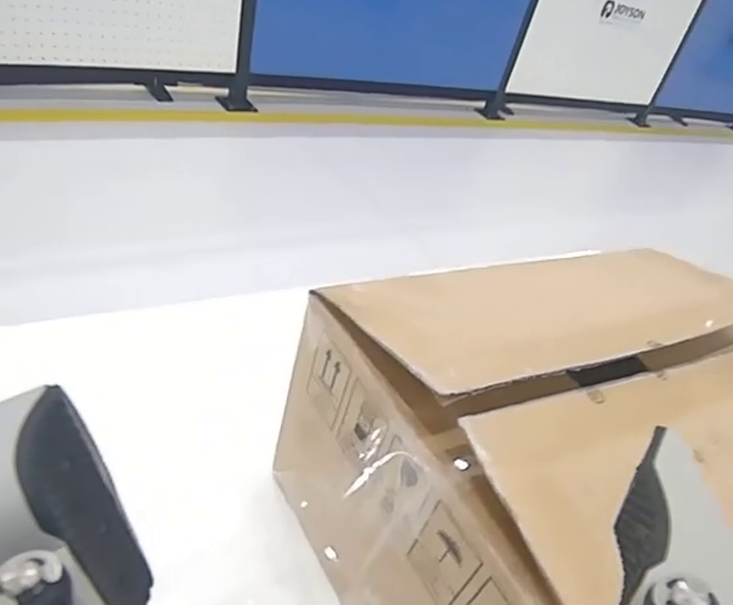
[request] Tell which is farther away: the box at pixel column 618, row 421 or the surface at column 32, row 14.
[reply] The surface at column 32, row 14
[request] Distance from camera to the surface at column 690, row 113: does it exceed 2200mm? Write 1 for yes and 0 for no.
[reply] 1
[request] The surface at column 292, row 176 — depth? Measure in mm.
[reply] Around 2229mm
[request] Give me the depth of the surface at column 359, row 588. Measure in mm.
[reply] Around 311mm
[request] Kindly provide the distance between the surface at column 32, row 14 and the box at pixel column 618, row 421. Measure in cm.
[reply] Around 234.7cm
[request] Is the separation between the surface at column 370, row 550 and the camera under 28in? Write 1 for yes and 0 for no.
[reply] 1
